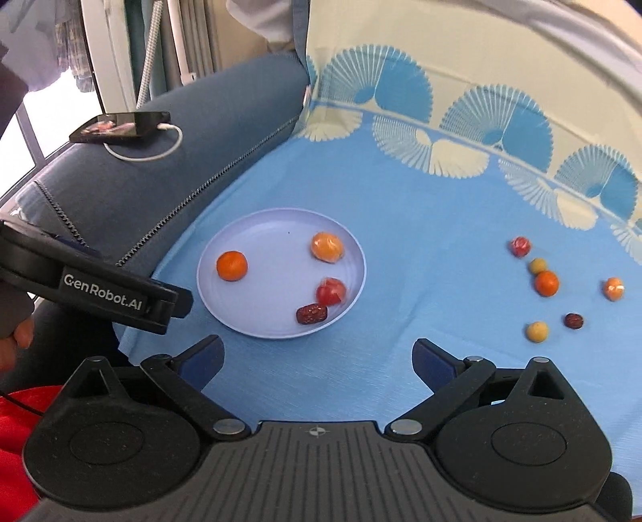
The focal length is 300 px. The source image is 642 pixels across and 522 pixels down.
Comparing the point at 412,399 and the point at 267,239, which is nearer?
the point at 412,399

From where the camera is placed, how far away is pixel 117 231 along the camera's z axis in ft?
0.97

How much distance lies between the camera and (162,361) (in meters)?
0.09

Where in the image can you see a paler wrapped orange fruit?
(327, 247)

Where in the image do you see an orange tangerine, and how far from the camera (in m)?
[232,265], 0.339 m

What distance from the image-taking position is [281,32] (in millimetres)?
588

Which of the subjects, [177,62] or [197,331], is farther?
[177,62]

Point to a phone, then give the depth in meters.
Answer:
[120,127], 0.304 meters

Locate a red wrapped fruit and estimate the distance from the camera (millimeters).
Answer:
(330, 291), 324 millimeters

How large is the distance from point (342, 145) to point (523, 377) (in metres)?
0.59

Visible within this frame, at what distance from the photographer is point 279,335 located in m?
0.30

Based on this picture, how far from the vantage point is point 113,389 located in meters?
0.06

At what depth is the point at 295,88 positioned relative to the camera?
57.1 centimetres

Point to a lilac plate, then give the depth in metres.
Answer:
(245, 321), 0.316 metres

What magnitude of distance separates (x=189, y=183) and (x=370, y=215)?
27.3 cm

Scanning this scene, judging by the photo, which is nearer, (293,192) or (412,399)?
(412,399)

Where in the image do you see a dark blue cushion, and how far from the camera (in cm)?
(225, 105), 42.7 cm

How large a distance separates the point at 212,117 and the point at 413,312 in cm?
40.3

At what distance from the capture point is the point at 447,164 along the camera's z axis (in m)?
0.54

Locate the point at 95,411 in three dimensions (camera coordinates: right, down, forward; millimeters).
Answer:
(-54, 34, 51)

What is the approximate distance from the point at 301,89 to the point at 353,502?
713 millimetres

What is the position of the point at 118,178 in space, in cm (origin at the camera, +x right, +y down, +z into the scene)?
(-24.0, -10.9, 28.9)

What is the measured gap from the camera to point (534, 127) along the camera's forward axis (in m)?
0.47
